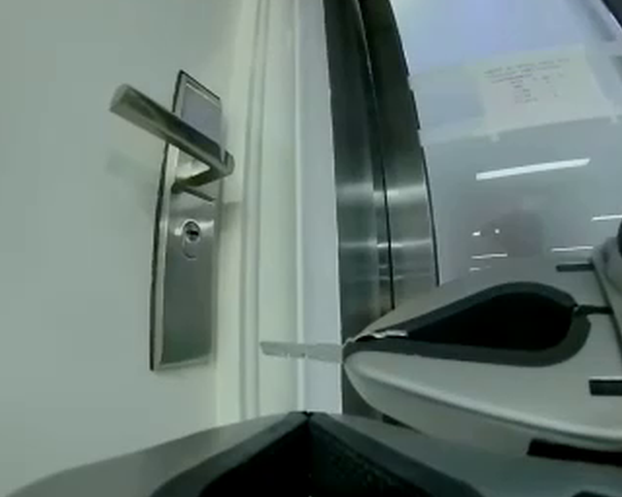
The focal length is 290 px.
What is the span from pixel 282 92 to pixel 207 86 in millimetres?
129

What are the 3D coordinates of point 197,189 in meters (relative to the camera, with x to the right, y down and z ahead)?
(-0.120, -0.064, 0.297)

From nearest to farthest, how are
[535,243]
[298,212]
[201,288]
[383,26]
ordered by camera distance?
1. [201,288]
2. [298,212]
3. [535,243]
4. [383,26]

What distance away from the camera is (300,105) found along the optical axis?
17.95 inches

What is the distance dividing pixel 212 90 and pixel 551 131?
2.323 ft

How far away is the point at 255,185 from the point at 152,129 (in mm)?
166

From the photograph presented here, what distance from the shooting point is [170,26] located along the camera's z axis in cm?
29.0

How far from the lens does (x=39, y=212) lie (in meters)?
0.169

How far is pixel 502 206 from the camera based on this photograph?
0.582 m

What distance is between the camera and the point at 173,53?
0.969 ft

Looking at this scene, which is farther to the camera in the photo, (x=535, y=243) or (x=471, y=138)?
(x=471, y=138)

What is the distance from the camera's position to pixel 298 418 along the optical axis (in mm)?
95

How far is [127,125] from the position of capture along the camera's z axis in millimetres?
242

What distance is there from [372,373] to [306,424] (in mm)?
30

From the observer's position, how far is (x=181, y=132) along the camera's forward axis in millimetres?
219

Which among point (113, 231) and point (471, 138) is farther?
point (471, 138)

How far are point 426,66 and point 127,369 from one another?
923mm

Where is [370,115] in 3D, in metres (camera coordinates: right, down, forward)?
(0.145, -0.329, 0.686)

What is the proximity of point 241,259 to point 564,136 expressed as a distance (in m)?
0.737

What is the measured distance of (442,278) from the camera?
61.8cm

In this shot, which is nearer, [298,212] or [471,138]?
[298,212]

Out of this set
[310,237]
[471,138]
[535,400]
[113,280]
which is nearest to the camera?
[535,400]

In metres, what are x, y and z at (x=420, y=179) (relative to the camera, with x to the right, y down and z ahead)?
(0.262, -0.167, 0.673)
